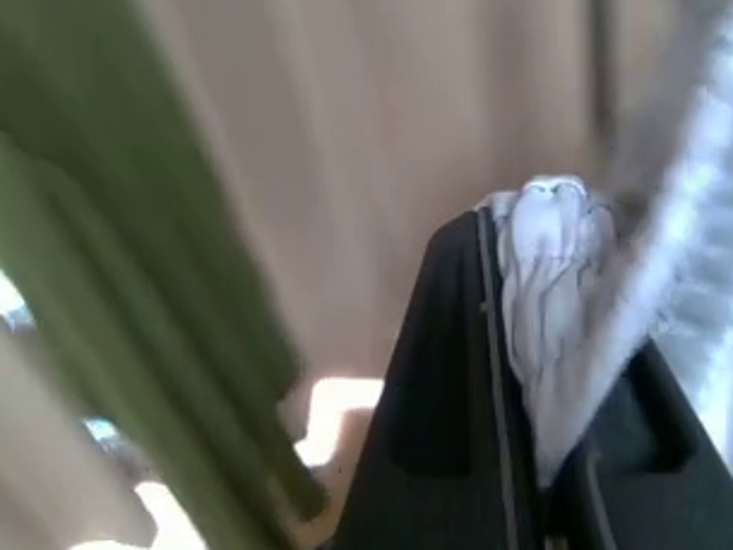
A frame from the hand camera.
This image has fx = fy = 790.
i need the depth for the surface at (359,354)
Tell me briefly.
About 106.1 cm.
distance from camera to the surface at (416,229)? Tell me briefly.
The camera is 100.1 cm from the surface at (416,229).
Find the distance between the surface at (537,22) and the camera. Tell me briefly.
Around 92.6 cm.
